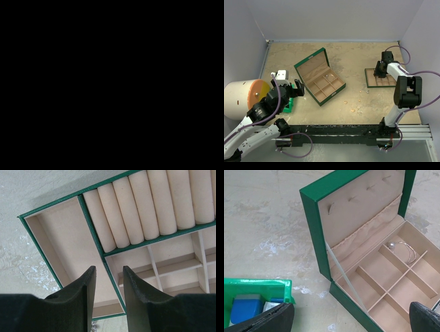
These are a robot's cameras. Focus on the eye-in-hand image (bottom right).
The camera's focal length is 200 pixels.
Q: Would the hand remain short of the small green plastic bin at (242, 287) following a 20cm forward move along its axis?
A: no
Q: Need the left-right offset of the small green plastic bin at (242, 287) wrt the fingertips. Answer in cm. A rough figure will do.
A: 18cm left
